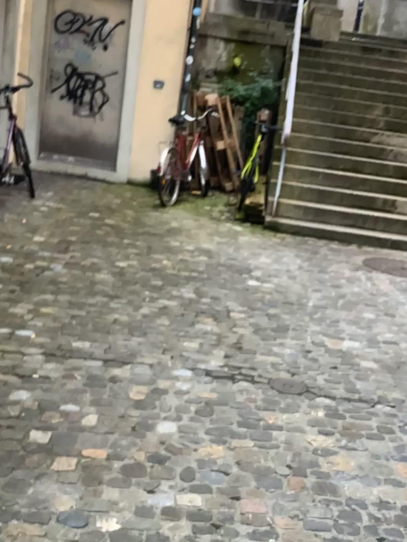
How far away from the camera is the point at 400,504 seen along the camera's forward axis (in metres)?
2.64

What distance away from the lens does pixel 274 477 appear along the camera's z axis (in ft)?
8.98

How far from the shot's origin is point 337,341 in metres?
4.17

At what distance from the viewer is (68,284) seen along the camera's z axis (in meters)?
4.54

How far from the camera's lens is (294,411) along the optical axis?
3.28 meters

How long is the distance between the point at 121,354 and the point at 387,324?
1.85 meters

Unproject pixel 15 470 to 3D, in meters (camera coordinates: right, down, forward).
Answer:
(-0.68, 0.72, 2.59)

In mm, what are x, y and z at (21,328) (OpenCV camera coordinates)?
(-967, 305, 3821)

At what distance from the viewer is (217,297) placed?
4.67 m

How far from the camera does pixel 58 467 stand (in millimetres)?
2642

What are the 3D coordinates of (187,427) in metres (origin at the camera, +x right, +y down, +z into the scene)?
(-0.07, 0.67, 3.03)

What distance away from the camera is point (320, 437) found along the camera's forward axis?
10.1 ft

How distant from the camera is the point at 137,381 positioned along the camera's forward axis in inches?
133
